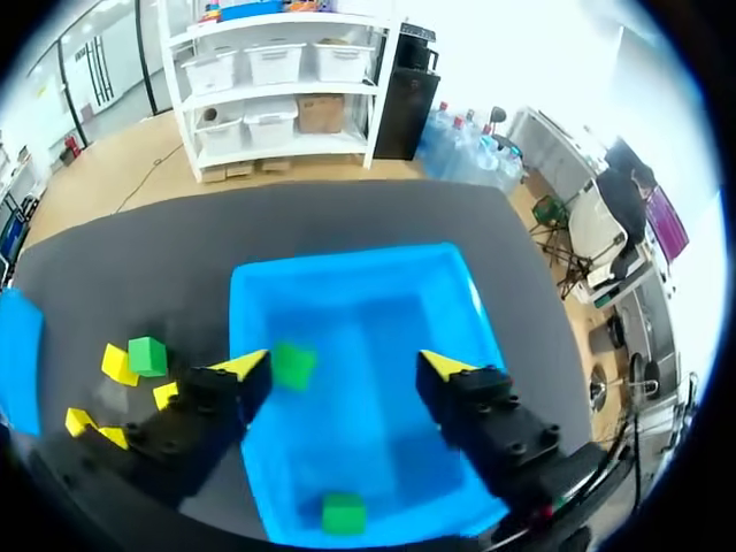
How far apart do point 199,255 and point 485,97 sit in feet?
7.006

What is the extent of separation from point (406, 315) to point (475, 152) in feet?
4.112

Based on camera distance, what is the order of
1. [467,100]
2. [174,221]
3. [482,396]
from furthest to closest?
[467,100], [174,221], [482,396]

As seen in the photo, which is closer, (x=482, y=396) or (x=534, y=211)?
(x=482, y=396)

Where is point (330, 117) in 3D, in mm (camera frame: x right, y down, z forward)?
(-134, -890, 1236)

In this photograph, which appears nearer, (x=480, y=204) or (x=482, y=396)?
(x=482, y=396)

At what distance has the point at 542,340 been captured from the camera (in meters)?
0.227

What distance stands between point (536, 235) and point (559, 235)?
191mm

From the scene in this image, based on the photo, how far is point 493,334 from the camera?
0.225 meters

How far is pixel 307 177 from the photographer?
52.85 inches

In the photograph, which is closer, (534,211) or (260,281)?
(260,281)

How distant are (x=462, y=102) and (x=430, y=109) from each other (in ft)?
1.327

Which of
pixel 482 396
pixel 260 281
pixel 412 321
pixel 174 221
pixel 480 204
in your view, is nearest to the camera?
pixel 482 396

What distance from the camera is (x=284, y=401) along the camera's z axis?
16.7cm

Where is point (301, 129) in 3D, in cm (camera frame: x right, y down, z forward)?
(-30.8, -83.4, 126.6)

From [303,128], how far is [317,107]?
0.162 metres

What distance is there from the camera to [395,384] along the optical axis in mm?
186

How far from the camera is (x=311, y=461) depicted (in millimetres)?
144

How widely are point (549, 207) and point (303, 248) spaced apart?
5.956 ft

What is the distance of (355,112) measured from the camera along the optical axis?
1.406 metres

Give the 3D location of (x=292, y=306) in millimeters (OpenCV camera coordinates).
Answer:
(-50, 31, 194)

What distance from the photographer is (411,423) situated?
16.9cm

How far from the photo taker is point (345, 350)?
19.6cm
